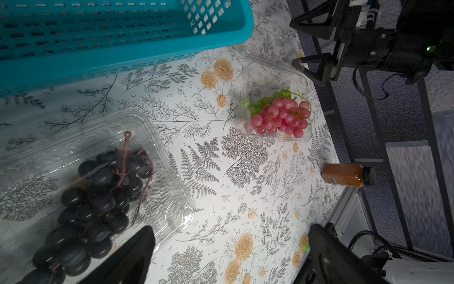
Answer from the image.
Tell me the gap between the fingertips and the brown bottle. Report lengths in cm. No need to be exact. Digits only. Answer: 42
